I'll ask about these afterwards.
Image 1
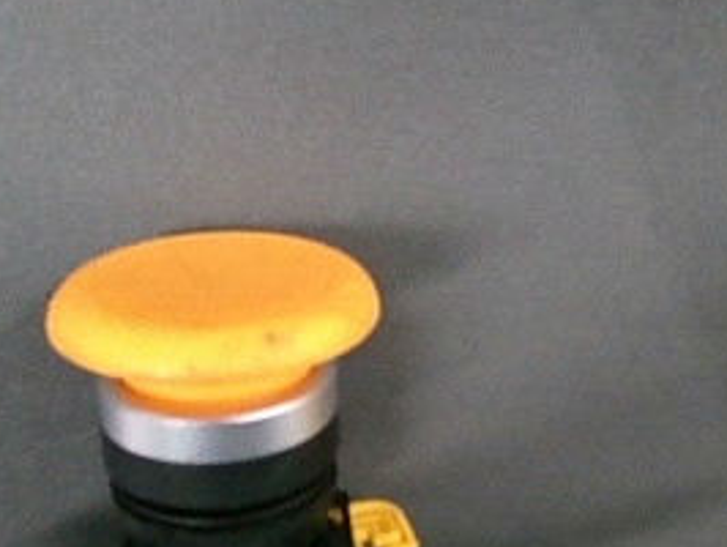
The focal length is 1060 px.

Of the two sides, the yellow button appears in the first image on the left.
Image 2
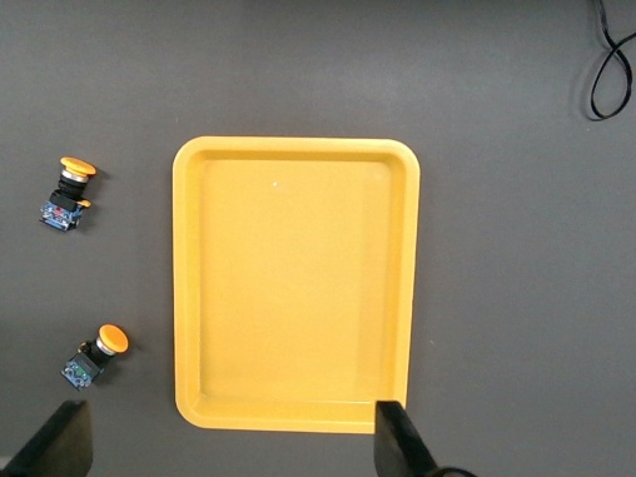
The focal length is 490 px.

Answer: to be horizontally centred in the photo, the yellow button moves right.
